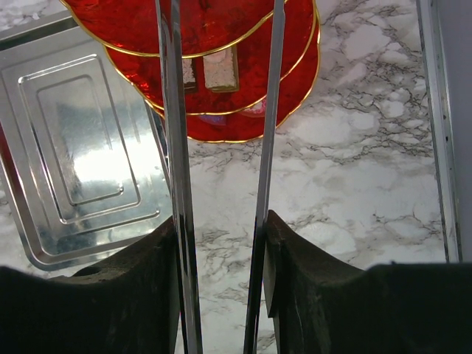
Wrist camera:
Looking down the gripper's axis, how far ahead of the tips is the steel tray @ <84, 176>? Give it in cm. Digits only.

19.5

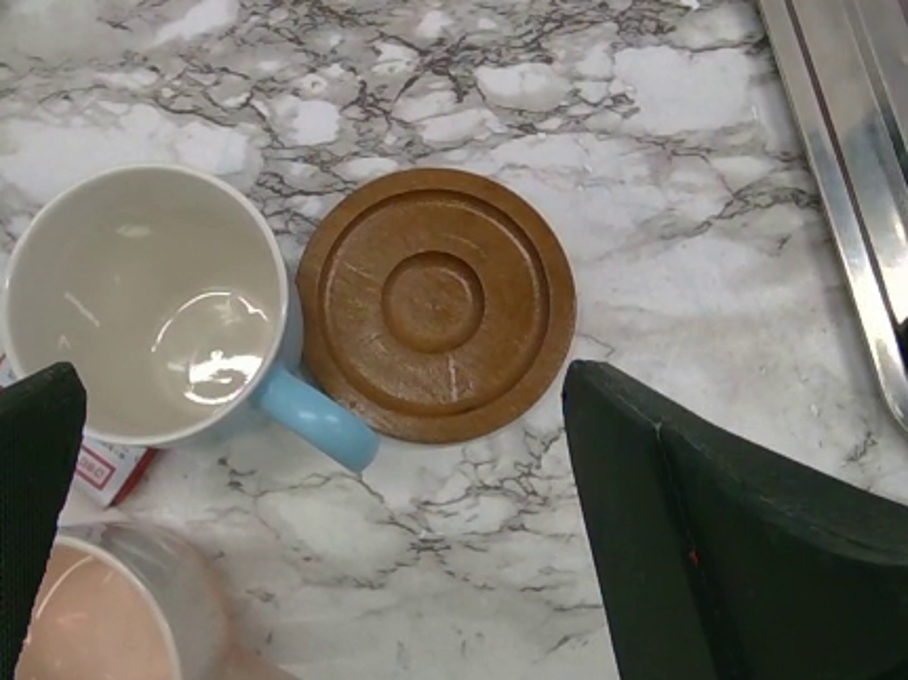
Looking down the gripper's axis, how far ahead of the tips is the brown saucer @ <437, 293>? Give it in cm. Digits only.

12.3

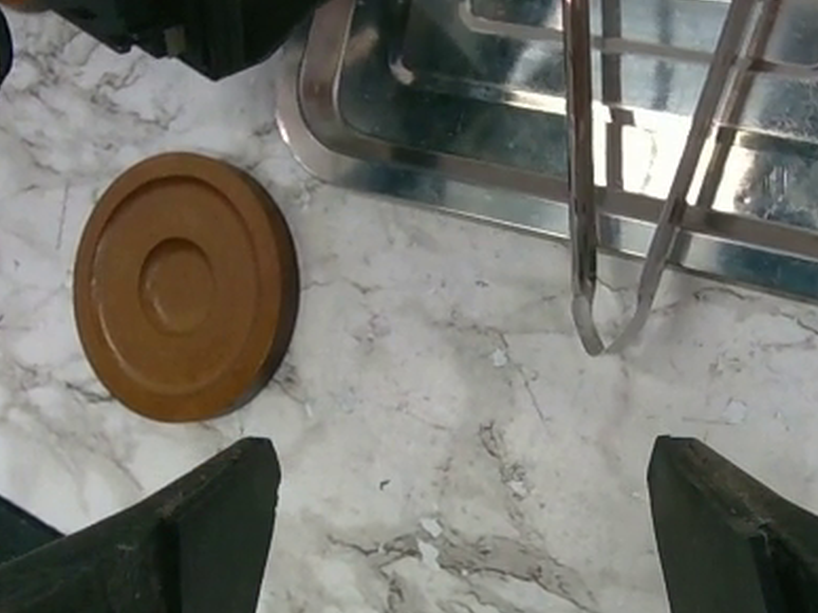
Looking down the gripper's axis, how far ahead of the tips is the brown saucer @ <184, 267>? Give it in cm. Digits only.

16.3

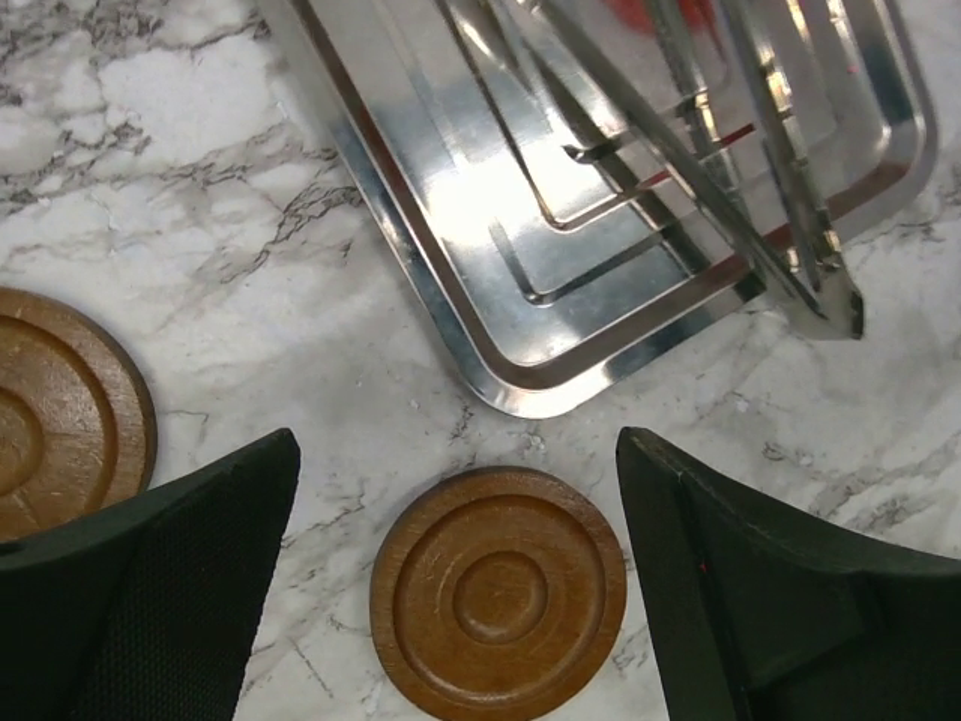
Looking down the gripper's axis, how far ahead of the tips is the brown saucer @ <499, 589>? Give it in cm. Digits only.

0.6

